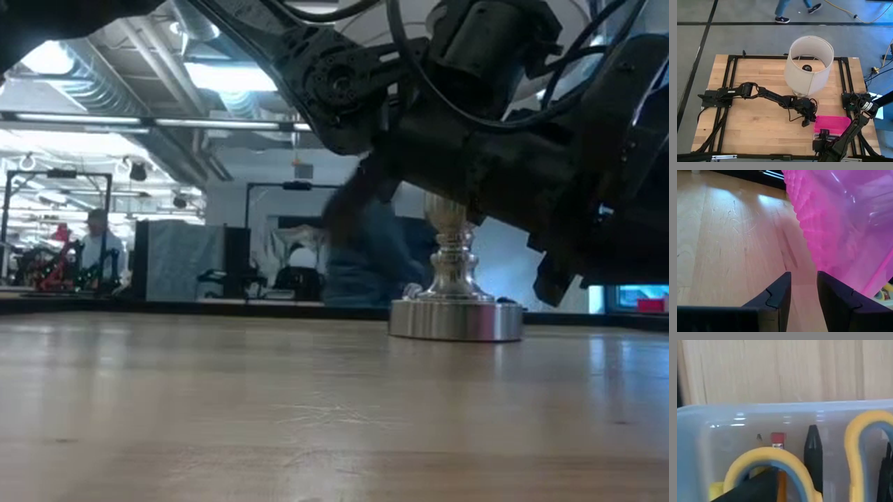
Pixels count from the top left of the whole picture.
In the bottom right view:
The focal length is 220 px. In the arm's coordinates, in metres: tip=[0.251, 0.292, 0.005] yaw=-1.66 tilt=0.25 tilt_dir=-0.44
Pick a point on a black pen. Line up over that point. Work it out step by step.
Black pen: at (814, 455)
Where the gripper would land: (831, 473)
Offset right in the picture: about -0.010 m
Offset up in the picture: about 0.012 m
Picture right, in the arm's axes = (cos(yaw), sin(yaw)) = (cos(-1.66), sin(-1.66)) = (-0.089, -0.996)
Picture up, in the arm's axes = (-sin(yaw), cos(yaw)) = (0.996, -0.089)
Move = offset right * picture right + offset up * picture up = -0.010 * (-0.089, -0.996) + 0.012 * (0.996, -0.089) = (0.013, 0.009) m
Target = tip + move = (0.251, 0.292) + (0.013, 0.009) = (0.264, 0.301) m
Distance to move = sqrt(0.013^2 + 0.009^2) = 0.016 m
Lined up before moving (within 0.02 m)? 0.016 < 0.02, so yes
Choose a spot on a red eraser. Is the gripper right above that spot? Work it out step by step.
Red eraser: at (777, 441)
Where the gripper would land: (831, 473)
Offset right in the picture: about -0.029 m
Offset up in the picture: about 0.019 m
Picture right, in the arm's axes = (cos(yaw), sin(yaw)) = (cos(-1.66), sin(-1.66)) = (-0.089, -0.996)
Picture up, in the arm's axes = (-sin(yaw), cos(yaw)) = (0.996, -0.089)
Move = offset right * picture right + offset up * picture up = -0.029 * (-0.089, -0.996) + 0.019 * (0.996, -0.089) = (0.022, 0.027) m
Target = tip + move = (0.251, 0.292) + (0.022, 0.027) = (0.273, 0.319) m
Distance to move = sqrt(0.022^2 + 0.027^2) = 0.035 m
Lined up (within 0.02 m)? 0.035 >= 0.02, so no
